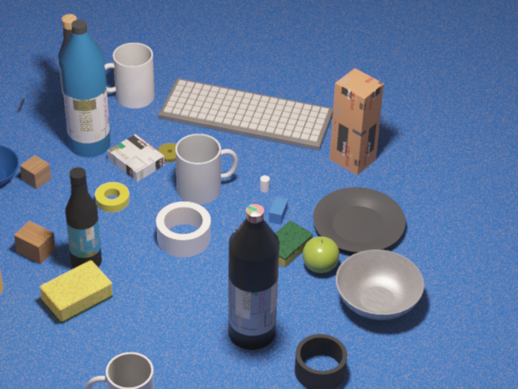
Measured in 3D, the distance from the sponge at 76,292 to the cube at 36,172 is 0.34 m.
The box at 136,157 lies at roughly 2.77 m from the camera.
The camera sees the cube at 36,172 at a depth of 2.71 m.
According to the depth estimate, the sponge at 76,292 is 2.48 m from the camera.
